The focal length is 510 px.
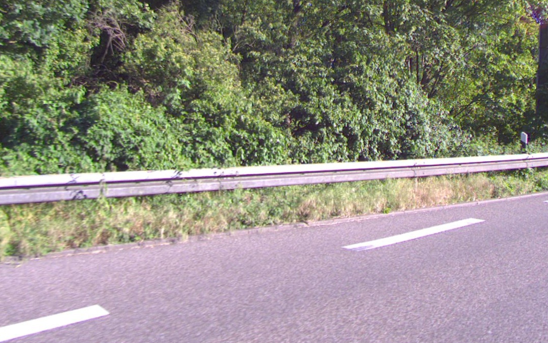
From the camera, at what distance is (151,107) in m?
9.23

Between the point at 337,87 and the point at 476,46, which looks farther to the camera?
the point at 476,46

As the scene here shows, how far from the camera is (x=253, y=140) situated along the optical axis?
9427 mm

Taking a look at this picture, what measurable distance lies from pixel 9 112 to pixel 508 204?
911cm

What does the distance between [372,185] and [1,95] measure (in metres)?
6.63

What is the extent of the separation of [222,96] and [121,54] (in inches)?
85.9

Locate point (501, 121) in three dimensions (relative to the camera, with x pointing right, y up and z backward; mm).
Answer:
(8589, 1818, -19298)

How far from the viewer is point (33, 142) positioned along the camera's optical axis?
306 inches

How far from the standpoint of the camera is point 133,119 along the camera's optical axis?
27.5 feet

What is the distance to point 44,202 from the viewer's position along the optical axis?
6.33 metres

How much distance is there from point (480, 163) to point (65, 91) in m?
8.22

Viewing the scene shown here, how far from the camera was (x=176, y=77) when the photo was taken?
1085 cm

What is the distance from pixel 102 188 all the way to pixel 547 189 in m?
9.42

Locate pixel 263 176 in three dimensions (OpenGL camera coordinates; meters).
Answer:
(-0.16, -0.07, -7.63)

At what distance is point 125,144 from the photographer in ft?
26.9

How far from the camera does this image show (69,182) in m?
6.22

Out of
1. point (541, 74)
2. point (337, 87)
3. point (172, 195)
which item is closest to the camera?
point (172, 195)

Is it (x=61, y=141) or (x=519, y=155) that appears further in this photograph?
(x=519, y=155)

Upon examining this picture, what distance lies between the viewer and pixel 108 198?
21.2 ft

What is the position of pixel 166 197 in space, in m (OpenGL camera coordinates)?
(-1.55, -0.36, -7.35)

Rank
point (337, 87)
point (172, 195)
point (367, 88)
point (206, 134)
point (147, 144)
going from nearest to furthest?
point (172, 195)
point (147, 144)
point (206, 134)
point (367, 88)
point (337, 87)

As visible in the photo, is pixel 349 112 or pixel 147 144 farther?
pixel 349 112

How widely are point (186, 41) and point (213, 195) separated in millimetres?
5424
